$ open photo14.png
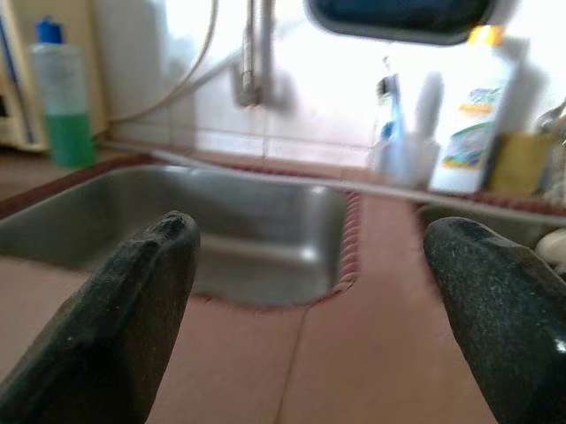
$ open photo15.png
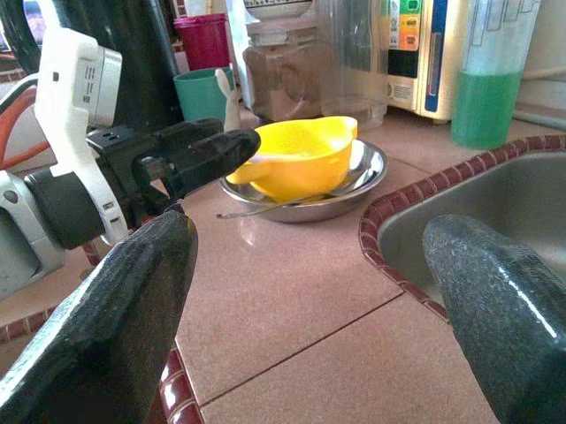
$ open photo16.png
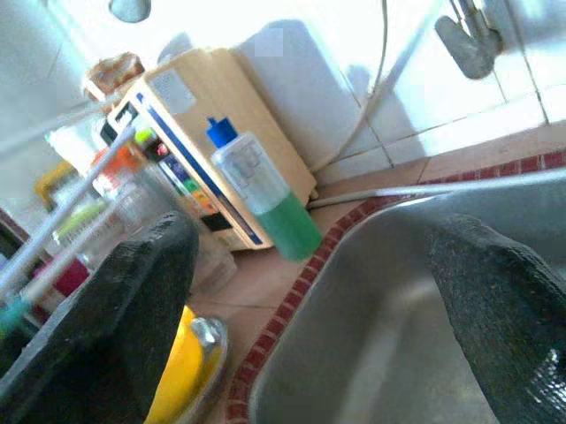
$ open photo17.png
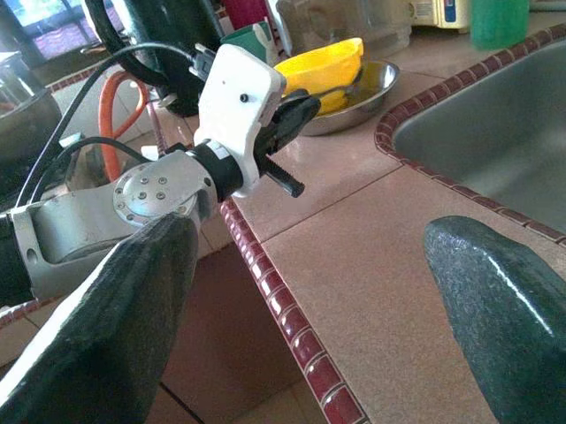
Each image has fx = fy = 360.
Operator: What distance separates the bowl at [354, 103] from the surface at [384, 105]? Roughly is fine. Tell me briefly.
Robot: roughly 4 centimetres
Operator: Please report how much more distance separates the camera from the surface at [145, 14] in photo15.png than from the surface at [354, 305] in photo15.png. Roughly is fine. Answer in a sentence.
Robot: It's 23 centimetres deeper.
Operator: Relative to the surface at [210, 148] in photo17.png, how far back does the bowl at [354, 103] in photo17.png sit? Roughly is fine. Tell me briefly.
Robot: 14 centimetres more distance.
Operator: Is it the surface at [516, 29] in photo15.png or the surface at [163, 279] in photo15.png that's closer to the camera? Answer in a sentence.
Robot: The surface at [163, 279] in photo15.png is closest.
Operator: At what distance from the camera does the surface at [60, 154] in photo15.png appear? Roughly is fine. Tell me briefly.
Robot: 19 centimetres or so.
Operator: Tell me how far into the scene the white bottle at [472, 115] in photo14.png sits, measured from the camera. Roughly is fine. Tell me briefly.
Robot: About 48 centimetres.
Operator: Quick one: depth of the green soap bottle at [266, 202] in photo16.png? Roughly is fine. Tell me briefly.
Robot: Close to 42 centimetres.
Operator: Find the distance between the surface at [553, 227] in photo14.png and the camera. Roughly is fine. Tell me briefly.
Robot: About 50 centimetres from the camera.
